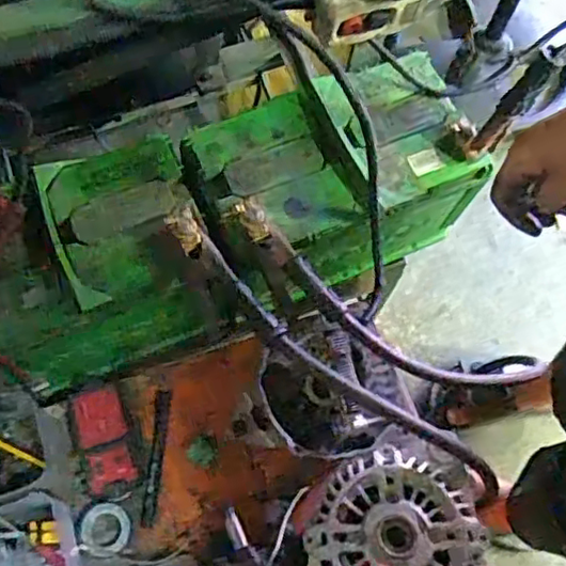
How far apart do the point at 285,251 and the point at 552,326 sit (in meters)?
0.81

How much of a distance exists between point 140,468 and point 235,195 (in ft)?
0.95

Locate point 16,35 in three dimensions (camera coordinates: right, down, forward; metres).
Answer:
(-0.229, -0.212, 0.546)

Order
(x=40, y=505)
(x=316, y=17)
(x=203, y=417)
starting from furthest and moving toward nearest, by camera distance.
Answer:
(x=203, y=417) → (x=40, y=505) → (x=316, y=17)

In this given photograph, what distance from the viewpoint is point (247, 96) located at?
4.431ft

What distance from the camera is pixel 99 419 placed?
2.295 ft

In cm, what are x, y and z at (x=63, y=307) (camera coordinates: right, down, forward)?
(-20.6, 2.1, 62.4)

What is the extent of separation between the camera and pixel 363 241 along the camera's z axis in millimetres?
769

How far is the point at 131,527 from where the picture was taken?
2.231ft

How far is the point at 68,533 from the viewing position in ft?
2.15

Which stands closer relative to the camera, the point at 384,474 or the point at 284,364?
the point at 384,474

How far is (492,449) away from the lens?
3.873 ft

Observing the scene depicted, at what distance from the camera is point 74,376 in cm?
77.9

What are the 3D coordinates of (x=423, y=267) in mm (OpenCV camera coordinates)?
(264, -35, 1309)

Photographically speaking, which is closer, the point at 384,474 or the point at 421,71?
the point at 384,474

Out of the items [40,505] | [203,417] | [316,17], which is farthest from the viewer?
[203,417]

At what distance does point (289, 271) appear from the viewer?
0.65 metres

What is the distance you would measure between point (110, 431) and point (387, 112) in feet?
1.46

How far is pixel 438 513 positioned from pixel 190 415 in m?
0.27

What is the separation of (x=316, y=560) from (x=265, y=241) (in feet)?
0.91

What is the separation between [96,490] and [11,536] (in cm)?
8.5

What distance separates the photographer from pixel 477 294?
1.31 m

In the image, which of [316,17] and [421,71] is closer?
[316,17]
